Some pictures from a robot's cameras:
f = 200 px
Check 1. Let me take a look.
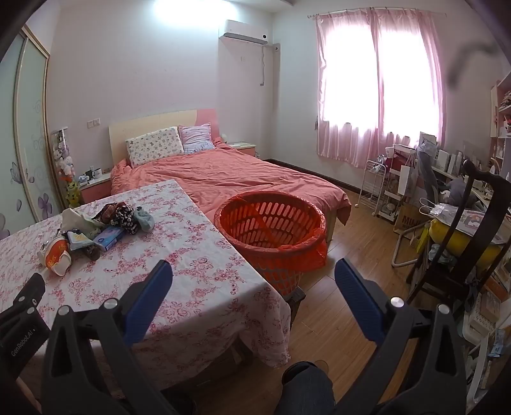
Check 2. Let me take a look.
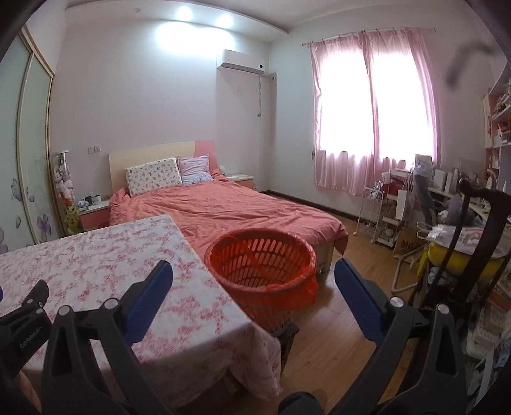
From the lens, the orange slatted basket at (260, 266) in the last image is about 0.624 metres away.
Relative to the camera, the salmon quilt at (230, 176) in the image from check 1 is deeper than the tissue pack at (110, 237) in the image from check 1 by 1.199 metres.
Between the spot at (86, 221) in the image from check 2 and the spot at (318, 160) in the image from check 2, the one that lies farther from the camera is the spot at (318, 160) in the image from check 2.
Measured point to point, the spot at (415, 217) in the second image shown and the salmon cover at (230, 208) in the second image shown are 1.722 metres apart.
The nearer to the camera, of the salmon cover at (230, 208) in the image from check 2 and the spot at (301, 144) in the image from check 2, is the salmon cover at (230, 208) in the image from check 2.
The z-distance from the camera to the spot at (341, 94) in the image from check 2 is 2.095 metres.
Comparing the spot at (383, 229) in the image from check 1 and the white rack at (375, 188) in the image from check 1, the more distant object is the white rack at (375, 188) in the image from check 1.
